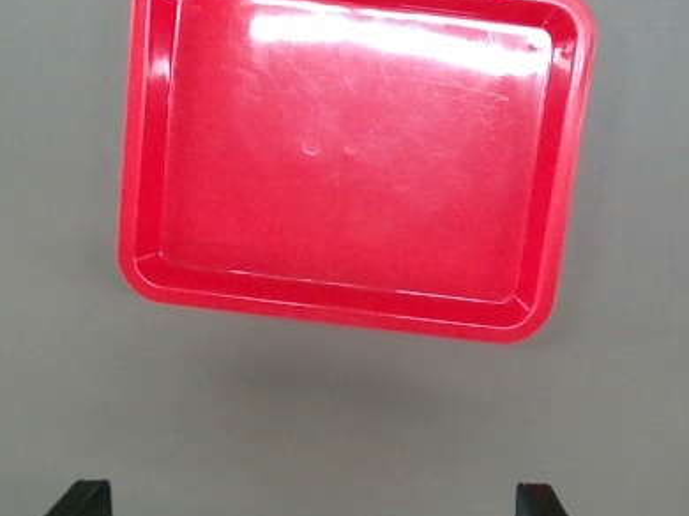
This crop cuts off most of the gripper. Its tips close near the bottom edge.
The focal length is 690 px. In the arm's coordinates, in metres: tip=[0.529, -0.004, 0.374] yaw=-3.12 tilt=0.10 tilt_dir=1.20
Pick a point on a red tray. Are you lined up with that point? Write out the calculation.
Red tray: pixel (355, 133)
Spot straight below the gripper: (364, 230)
Offset right in the image ≈ -0.005 m
Offset up in the image ≈ 0.075 m
Image right, in the arm's axes = (cos(yaw), sin(yaw)) = (cos(-3.12), sin(-3.12)) = (-1.000, -0.022)
Image up, in the arm's axes = (-sin(yaw), cos(yaw)) = (0.022, -1.000)
Move = offset right · image right + offset up · image up = -0.005 · (-1.000, -0.022) + 0.075 · (0.022, -1.000) = (0.007, -0.075) m
New position = tip + move = (0.529, -0.004) + (0.007, -0.075) = (0.536, -0.079) m
Length of the move = √(0.007² + (-0.075)²) = 0.075 m
Lined up (within 0.02 m)? 0.075 ≥ 0.02, so no
